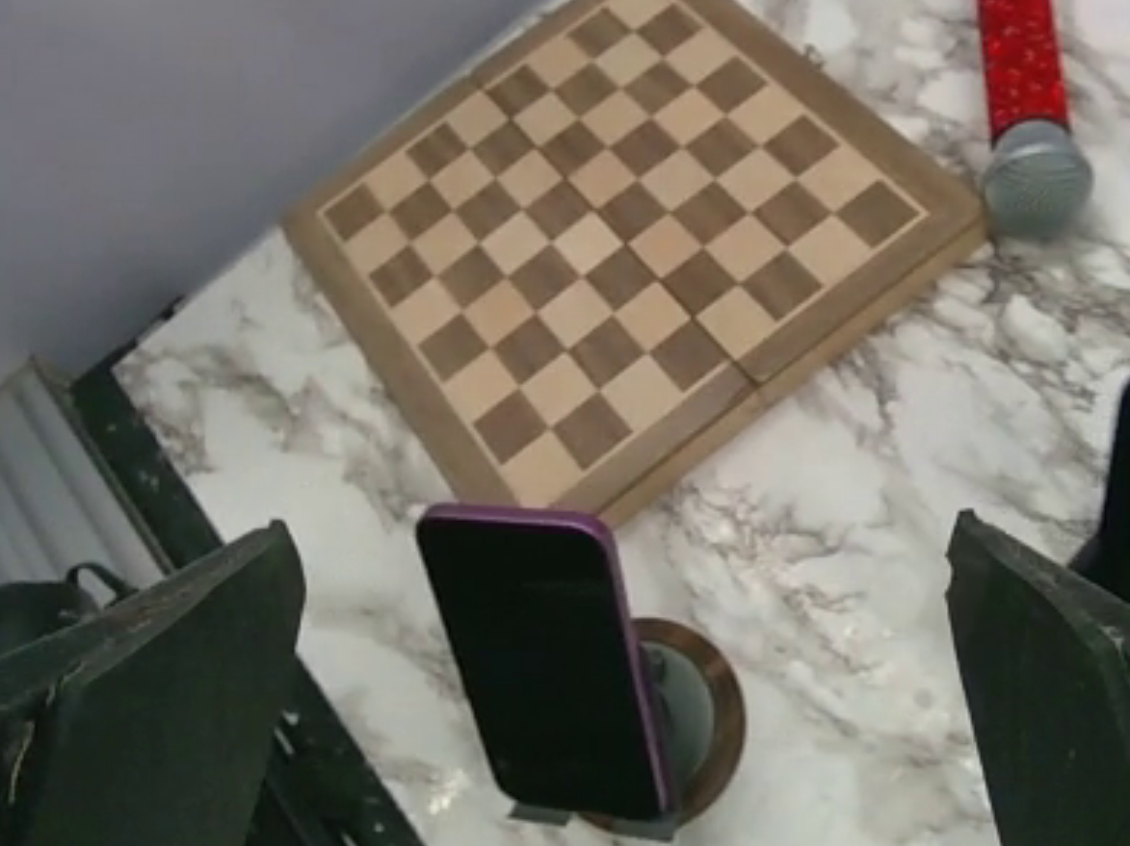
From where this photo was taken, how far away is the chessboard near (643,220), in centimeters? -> 59.7 centimeters
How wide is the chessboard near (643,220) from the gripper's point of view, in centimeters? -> 28.6 centimeters
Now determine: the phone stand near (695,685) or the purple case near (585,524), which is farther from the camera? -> the phone stand
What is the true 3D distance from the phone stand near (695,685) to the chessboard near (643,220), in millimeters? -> 245 millimeters
